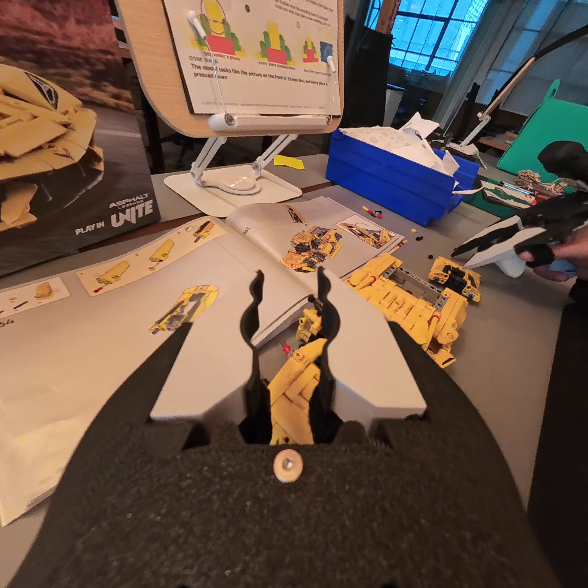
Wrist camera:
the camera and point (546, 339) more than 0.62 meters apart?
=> No
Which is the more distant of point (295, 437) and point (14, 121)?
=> Point (14, 121), it's more distant.
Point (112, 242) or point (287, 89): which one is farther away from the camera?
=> It's point (287, 89).
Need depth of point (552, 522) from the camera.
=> Around 0.165 meters.
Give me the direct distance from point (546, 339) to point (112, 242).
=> 0.569 meters
